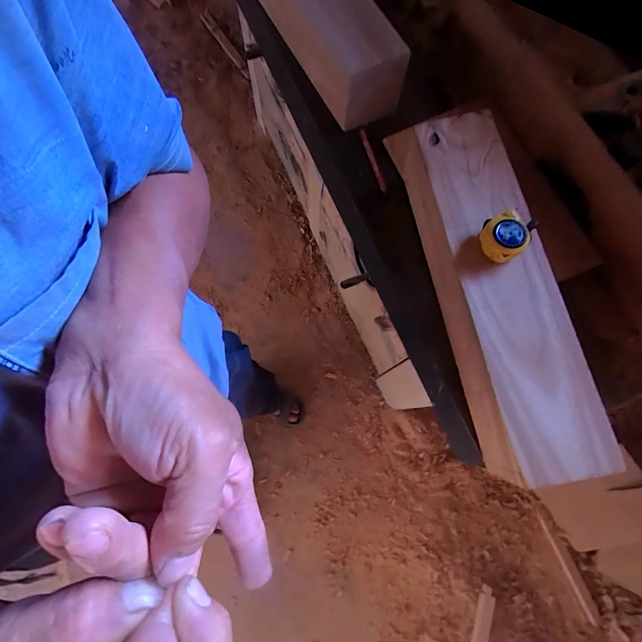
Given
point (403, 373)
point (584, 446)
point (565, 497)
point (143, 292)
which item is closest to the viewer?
point (143, 292)

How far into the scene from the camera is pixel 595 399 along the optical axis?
0.416m

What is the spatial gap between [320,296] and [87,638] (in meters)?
1.346

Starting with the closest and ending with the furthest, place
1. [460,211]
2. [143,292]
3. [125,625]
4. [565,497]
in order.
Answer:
[125,625] → [143,292] → [460,211] → [565,497]

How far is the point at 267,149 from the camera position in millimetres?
1690

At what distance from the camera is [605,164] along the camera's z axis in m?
0.597

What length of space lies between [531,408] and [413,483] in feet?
3.059

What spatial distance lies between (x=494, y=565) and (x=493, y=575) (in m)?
0.031

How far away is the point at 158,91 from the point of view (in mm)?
227

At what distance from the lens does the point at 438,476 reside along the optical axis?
1236 mm

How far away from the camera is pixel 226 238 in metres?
1.522

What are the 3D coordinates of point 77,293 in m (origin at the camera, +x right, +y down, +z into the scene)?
(-0.137, -0.016, 0.195)

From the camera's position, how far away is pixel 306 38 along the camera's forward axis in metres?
0.627

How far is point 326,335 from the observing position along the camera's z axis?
1.397 metres

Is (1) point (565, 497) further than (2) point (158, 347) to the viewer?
Yes

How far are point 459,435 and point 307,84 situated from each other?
0.755m

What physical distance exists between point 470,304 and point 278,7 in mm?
687

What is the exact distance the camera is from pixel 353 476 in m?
1.237

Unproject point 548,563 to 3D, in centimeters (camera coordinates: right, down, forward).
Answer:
(76.5, 81.6, 116.1)

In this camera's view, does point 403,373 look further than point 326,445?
No

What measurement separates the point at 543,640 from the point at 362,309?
119.9cm

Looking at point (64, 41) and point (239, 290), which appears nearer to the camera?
point (64, 41)

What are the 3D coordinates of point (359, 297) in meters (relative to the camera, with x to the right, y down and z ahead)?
(0.126, -0.075, 1.118)
